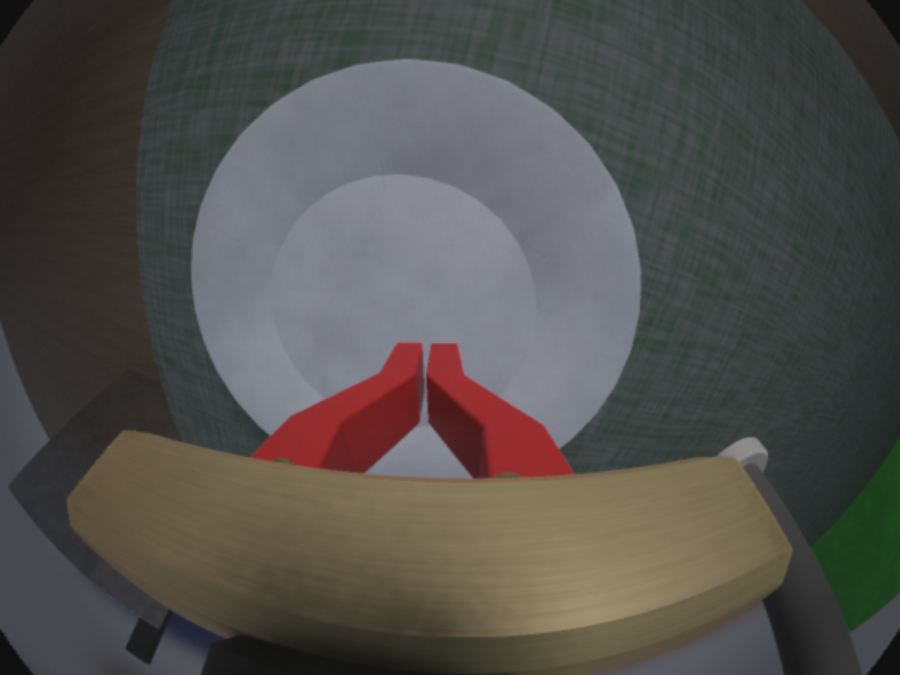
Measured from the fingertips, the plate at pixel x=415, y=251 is 7.8 centimeters away.
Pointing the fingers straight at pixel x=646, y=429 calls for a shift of 15.2 centimeters right and 10.3 centimeters down.
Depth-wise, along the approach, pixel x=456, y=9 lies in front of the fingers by 8.2 centimeters.
